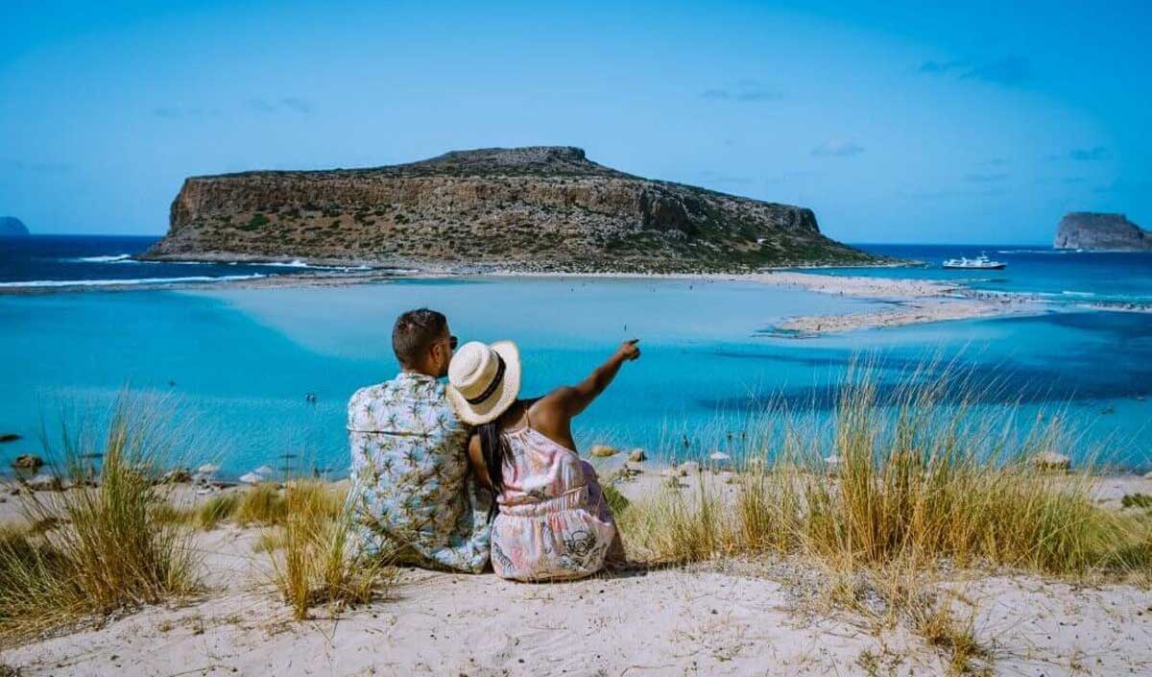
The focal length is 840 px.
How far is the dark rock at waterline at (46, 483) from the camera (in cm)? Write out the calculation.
Edges: (25, 484), (63, 484)
True size ~ 33.3 cm
Apparent size = 63 - 25 = 38 px
Depth = focal length * true size / apparent size = 840 * 33.3 / 38 = 736.1 cm
